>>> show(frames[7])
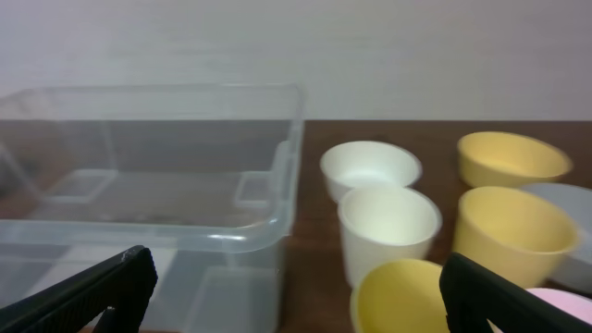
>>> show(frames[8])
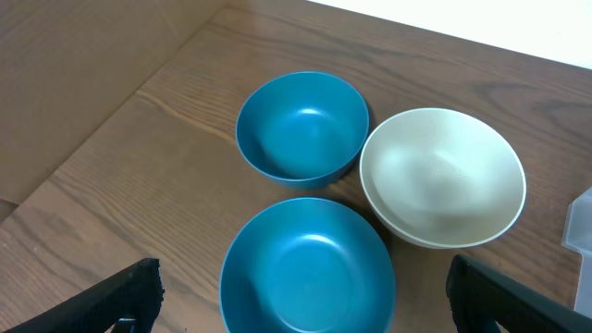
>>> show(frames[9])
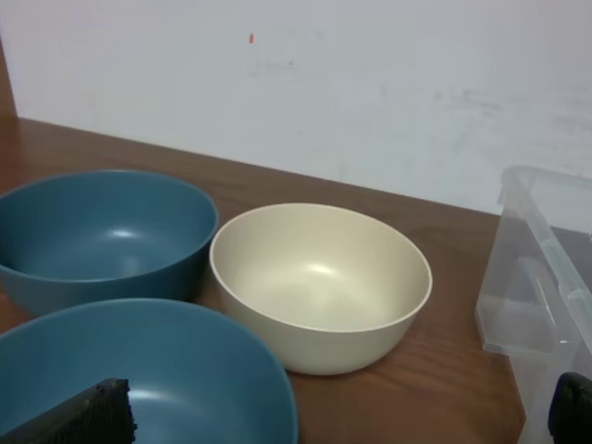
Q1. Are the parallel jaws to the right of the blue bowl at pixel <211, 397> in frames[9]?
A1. Yes

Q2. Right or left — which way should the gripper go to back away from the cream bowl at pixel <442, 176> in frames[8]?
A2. left

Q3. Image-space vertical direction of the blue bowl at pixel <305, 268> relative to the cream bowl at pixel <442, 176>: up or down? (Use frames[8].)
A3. down

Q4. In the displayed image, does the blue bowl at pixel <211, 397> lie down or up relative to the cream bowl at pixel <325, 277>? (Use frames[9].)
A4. down

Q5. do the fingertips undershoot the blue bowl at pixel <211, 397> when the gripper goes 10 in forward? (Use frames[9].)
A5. No

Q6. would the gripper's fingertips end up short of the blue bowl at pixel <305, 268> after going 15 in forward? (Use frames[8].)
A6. No

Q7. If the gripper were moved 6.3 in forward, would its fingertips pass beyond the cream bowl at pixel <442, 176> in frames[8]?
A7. No

